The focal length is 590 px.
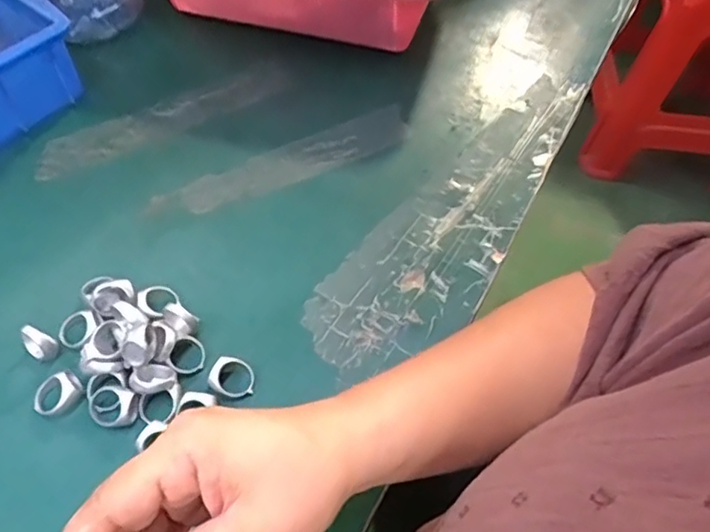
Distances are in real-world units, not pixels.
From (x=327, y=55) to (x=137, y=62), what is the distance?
0.579ft

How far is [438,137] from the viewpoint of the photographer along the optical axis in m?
0.50

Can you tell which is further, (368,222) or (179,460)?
(368,222)

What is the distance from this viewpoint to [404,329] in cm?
39.6

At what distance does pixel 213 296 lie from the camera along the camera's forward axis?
0.41 m

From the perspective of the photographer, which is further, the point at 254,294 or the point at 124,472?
the point at 254,294

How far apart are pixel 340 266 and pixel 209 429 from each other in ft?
0.69

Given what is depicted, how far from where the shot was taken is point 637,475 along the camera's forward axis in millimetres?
197

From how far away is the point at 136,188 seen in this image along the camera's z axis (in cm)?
45.6

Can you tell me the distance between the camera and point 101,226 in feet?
1.44

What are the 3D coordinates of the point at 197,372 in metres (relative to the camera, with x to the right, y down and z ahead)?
(-0.100, 0.067, 0.372)

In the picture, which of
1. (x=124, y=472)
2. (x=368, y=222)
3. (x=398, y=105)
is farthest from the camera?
(x=398, y=105)

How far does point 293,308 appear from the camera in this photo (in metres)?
0.40

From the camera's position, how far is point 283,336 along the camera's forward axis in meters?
0.39

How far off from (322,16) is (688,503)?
1.547ft

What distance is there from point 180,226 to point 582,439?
32.1 centimetres

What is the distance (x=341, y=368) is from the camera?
38.1 cm

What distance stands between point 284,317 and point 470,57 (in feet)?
1.05

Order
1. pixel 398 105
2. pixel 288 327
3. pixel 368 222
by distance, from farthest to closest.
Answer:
pixel 398 105 → pixel 368 222 → pixel 288 327

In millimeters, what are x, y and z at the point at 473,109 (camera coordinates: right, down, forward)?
(103, -136, 513)

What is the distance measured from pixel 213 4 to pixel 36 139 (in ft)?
0.66

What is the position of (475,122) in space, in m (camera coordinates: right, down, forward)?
(0.104, -0.124, 0.509)

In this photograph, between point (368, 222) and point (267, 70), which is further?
point (267, 70)
